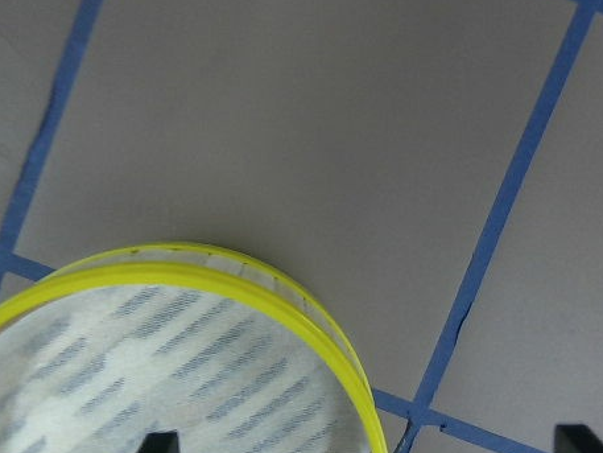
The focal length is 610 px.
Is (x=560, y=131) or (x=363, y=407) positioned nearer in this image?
(x=363, y=407)

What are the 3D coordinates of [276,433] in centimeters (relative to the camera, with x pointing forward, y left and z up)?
(31.2, 1.3, -10.5)

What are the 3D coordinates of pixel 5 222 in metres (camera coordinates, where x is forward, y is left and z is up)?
(0.319, 0.152, 0.002)

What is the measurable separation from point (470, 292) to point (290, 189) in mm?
110

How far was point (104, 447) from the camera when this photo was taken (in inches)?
12.22

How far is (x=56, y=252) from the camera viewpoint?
0.32 metres

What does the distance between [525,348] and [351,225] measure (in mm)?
116

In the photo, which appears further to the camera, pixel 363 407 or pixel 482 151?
pixel 482 151

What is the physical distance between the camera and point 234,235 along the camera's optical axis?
0.32 metres

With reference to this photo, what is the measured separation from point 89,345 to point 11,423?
0.185ft

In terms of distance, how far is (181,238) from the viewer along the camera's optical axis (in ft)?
1.05

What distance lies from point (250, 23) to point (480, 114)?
12.6 centimetres

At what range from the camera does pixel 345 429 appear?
308 millimetres

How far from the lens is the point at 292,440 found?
313 millimetres

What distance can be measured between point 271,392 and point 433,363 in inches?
3.52

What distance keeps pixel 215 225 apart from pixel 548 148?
0.583 ft

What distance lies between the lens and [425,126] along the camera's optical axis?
1.021 feet

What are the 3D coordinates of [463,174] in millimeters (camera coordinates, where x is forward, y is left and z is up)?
(314, -85, 27)

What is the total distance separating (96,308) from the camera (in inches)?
11.64

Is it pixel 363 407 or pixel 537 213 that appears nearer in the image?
pixel 363 407

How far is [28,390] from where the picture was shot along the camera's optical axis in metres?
0.30
